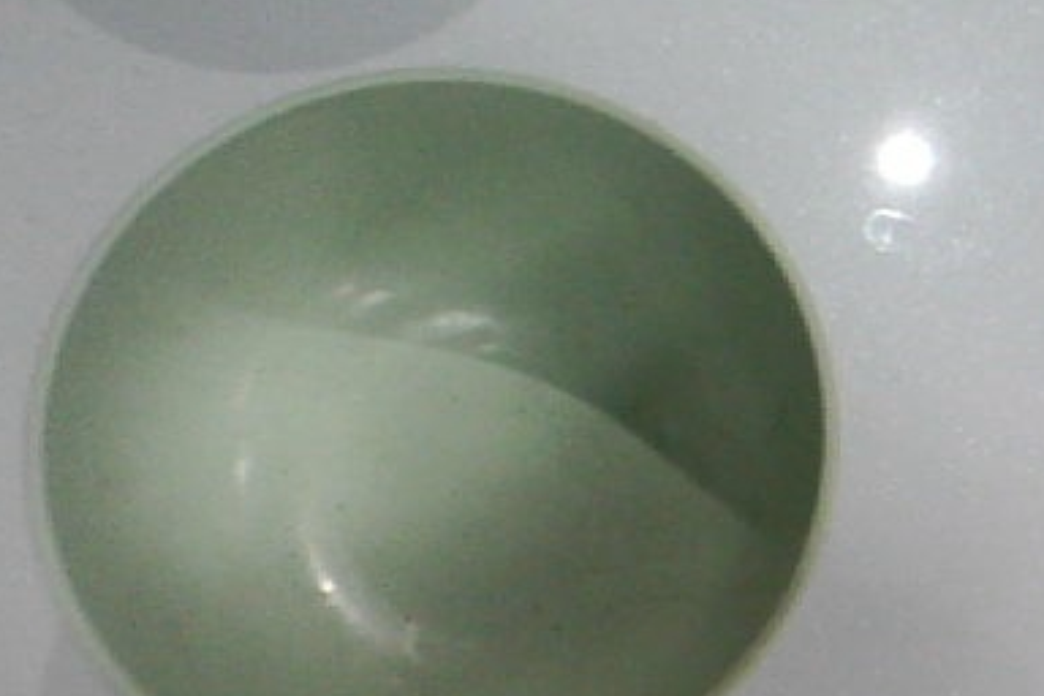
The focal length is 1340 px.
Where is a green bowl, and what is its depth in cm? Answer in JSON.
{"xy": [436, 420], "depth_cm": 26.9}
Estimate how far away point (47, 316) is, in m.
0.291
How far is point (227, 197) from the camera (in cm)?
23.5
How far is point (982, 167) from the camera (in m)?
0.313
